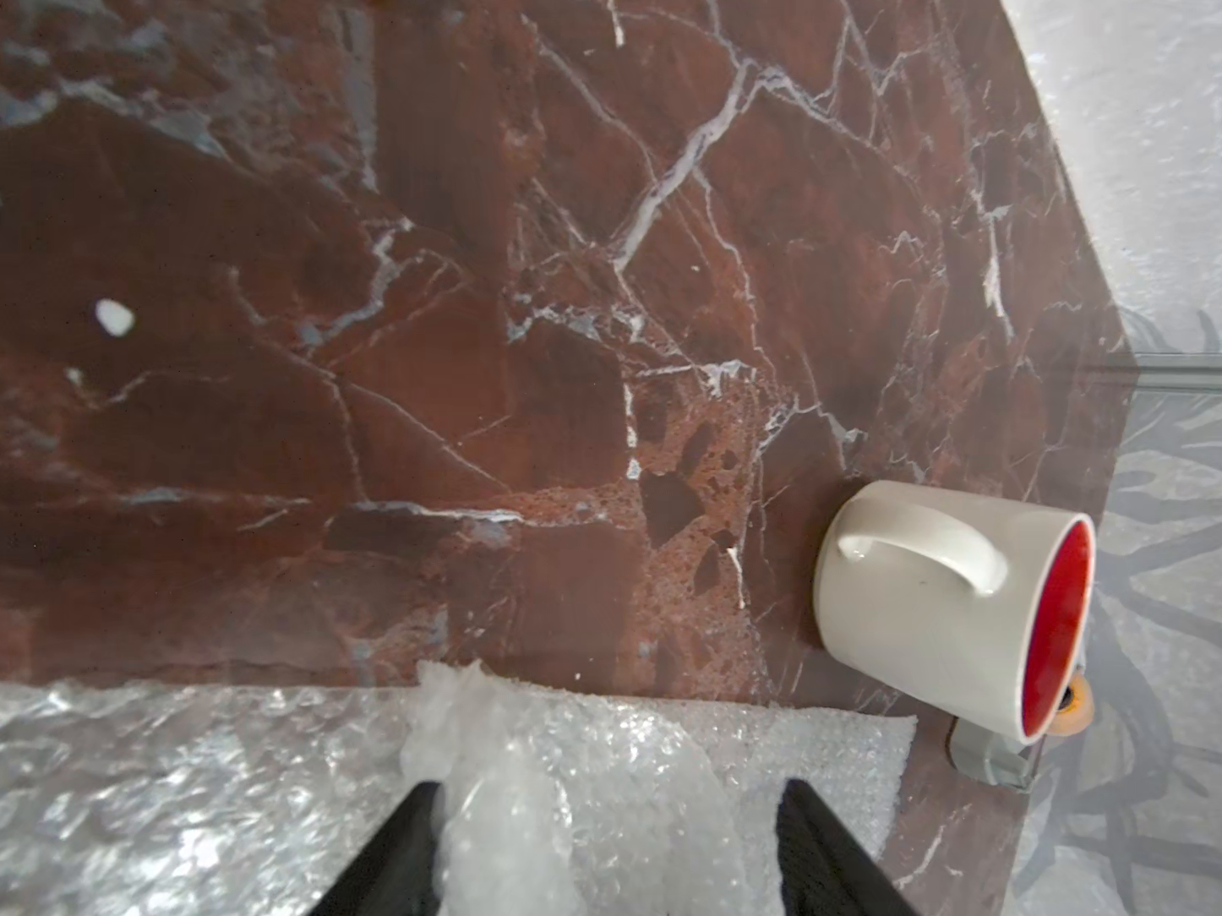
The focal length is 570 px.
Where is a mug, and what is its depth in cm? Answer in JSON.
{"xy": [955, 579], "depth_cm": 20.2}
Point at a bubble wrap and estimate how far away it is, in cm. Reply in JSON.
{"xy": [104, 839], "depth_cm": 10.6}
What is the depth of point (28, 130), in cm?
8.7
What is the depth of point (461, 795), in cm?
15.2
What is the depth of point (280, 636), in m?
0.12
